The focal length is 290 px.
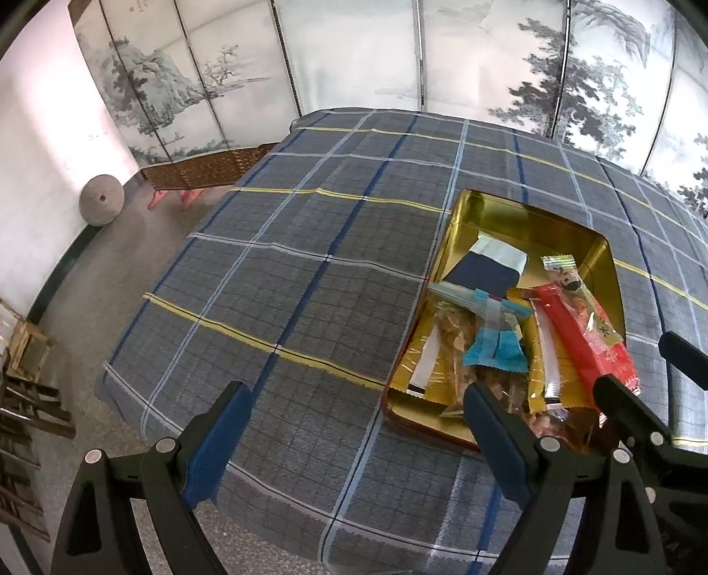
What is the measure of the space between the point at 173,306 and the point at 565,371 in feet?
1.24

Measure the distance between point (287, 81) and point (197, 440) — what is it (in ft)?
4.09

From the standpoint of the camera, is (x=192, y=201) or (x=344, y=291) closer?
(x=344, y=291)

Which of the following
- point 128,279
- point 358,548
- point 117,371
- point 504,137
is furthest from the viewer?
point 128,279

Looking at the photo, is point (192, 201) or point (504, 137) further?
point (192, 201)

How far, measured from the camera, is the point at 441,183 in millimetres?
362

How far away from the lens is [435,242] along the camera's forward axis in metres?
0.30

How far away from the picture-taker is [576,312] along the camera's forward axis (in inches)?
5.71

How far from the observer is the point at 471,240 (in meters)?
0.29

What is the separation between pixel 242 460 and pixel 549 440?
0.21 m

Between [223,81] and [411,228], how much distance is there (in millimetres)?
1273

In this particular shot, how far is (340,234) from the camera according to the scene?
12.61 inches

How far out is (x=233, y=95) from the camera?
102.6 cm

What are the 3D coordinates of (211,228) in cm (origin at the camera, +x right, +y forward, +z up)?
(-19.9, 36.8, 8.6)

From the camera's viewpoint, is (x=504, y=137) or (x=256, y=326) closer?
(x=256, y=326)

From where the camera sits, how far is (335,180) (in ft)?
1.28

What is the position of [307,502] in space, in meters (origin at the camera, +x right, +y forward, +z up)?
(-0.033, 0.159, -0.149)

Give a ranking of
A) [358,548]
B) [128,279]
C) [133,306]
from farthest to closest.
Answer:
[128,279], [133,306], [358,548]

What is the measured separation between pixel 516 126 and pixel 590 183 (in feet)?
2.06

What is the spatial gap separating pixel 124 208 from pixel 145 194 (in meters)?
0.26

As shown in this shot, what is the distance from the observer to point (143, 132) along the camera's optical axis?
1267mm

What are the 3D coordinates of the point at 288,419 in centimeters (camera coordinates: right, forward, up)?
(-5.2, 20.3, -10.2)

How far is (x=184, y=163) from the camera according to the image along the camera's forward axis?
1.44 m
